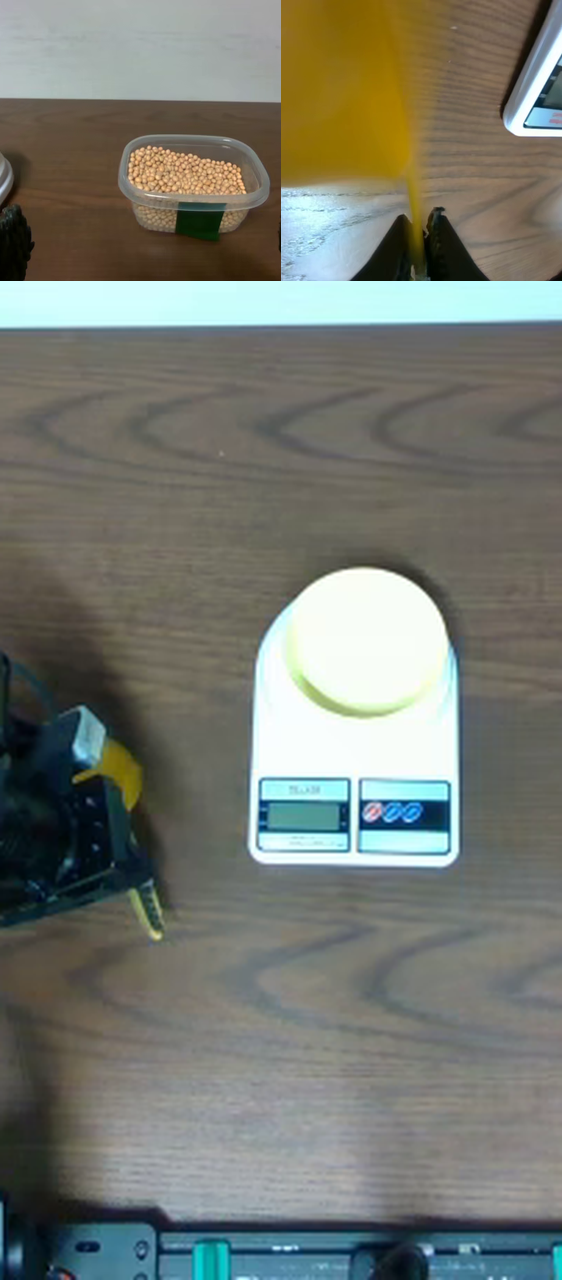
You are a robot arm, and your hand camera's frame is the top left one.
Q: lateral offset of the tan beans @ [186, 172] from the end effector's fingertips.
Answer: right: 4.5 cm
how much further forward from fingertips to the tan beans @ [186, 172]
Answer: 19.2 cm
